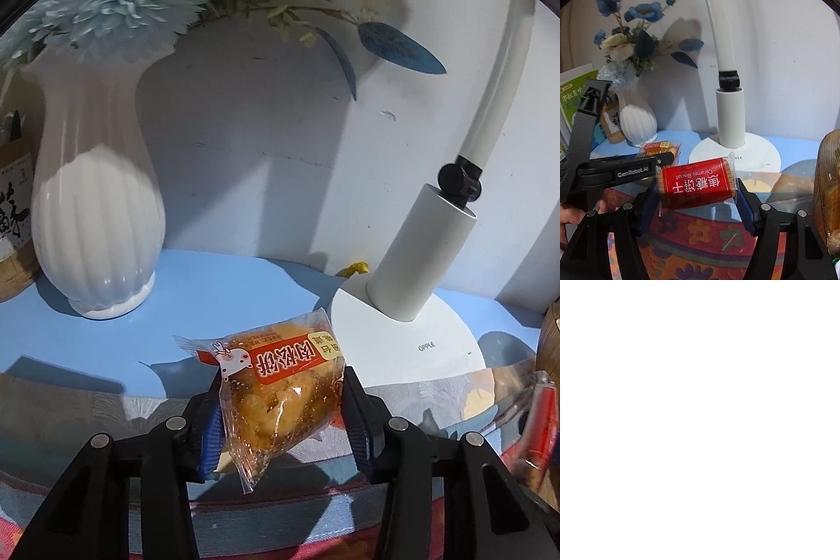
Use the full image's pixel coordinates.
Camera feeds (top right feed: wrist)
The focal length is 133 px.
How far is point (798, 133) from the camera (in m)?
0.24
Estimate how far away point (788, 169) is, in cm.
18.5
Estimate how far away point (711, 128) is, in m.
0.33
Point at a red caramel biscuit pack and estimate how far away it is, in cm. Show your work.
Pixel: (696, 185)
Opposite edges: (693, 162), (702, 206)
Apparent size = sqrt((702 - 693)**2 + (206 - 162)**2) = 45 px
Actual size ~ 3.6 cm
Depth = focal length * actual size / apparent size = 133 * 3.6 / 45 = 10.6 cm
